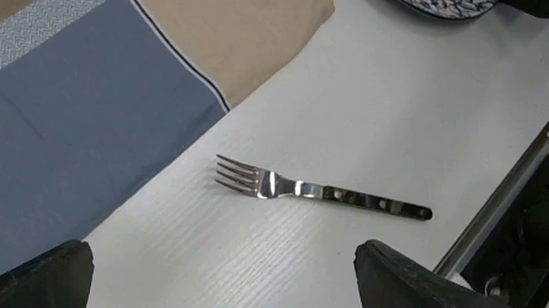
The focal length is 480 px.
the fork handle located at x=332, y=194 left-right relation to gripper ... right
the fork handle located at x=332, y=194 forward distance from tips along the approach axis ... 0.169 meters
